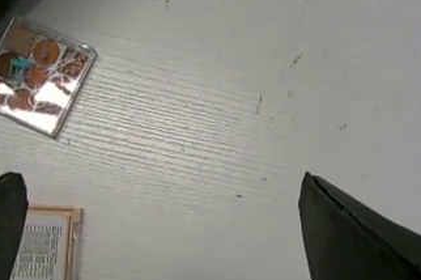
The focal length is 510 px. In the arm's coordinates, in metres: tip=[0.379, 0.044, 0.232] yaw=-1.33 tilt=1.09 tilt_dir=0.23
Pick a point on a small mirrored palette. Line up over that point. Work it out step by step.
Small mirrored palette: pixel (36, 76)
Going straight down, the gripper lands at: (165, 214)
Offset right in the picture ≈ -0.096 m
Offset up in the picture ≈ 0.097 m
Picture right, in the arm's axes = (cos(yaw), sin(yaw)) = (cos(-1.33), sin(-1.33)) = (0.238, -0.971)
Picture up, in the arm's axes = (-sin(yaw), cos(yaw)) = (0.971, 0.238)
Move = offset right × picture right + offset up × picture up = -0.096 × (0.238, -0.971) + 0.097 × (0.971, 0.238) = (0.071, 0.116) m
Goal = tip + move = (0.379, 0.044) + (0.071, 0.116) = (0.450, 0.160) m
Length of the move = √(0.071² + 0.116²) = 0.136 m
Lined up already (within 0.02 m)? 0.136 ≥ 0.02, so no
